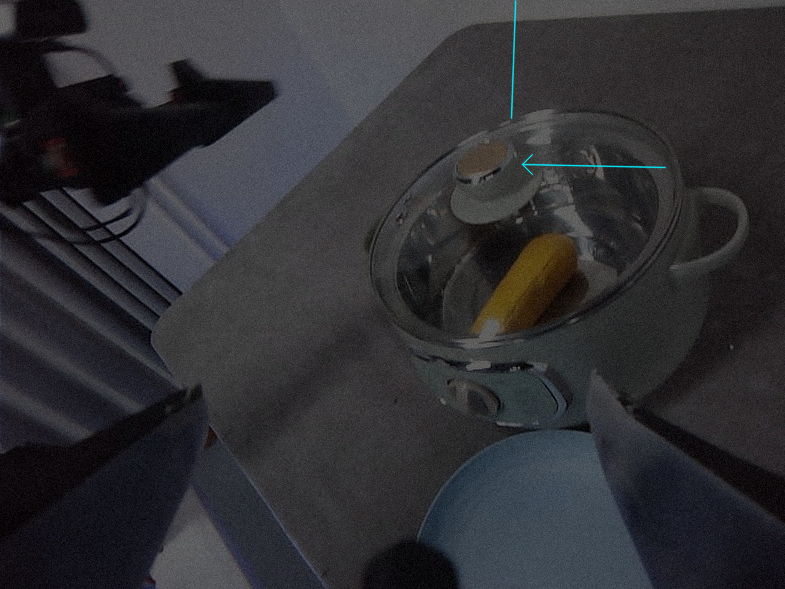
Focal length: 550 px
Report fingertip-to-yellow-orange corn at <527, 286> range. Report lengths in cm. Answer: Approximately 31.4 centimeters
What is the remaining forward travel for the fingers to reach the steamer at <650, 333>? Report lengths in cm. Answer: Approximately 21.8 centimeters
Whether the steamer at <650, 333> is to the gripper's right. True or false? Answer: True
